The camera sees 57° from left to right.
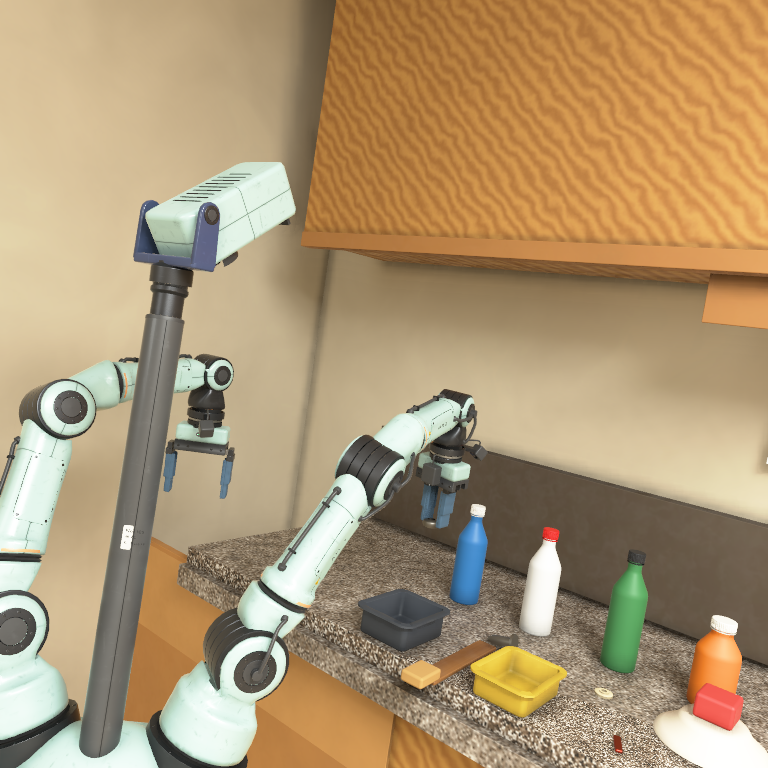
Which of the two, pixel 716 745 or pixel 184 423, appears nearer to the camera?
pixel 716 745

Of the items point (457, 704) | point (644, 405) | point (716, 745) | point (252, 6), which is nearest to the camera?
point (716, 745)

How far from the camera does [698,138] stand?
129.0 centimetres

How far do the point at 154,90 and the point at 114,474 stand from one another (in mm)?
1005

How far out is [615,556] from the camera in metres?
1.67

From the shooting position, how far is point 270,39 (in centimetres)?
204.0

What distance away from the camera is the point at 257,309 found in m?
2.17

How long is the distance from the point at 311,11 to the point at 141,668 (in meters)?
1.95

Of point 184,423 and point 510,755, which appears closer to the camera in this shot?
point 510,755

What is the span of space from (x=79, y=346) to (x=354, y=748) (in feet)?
3.72

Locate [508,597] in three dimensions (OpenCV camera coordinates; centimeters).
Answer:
(29.3, 50.3, 165.8)

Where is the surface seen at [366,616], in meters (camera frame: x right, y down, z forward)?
(-0.033, 0.443, 1.342)

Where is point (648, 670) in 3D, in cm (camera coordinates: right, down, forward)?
(51.6, 55.9, 137.4)

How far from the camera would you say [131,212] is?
5.913ft

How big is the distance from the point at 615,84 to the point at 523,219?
311mm

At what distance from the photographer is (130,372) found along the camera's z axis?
117.4 centimetres

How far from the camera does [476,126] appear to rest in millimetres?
1595

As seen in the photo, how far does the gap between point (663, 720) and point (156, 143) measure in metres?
1.71

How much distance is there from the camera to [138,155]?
5.877ft

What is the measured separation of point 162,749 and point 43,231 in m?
1.20

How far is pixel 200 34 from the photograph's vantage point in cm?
186.8

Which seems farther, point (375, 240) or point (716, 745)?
point (375, 240)

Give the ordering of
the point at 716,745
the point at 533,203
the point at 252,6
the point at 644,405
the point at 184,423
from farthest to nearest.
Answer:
the point at 252,6 > the point at 644,405 > the point at 533,203 > the point at 184,423 > the point at 716,745
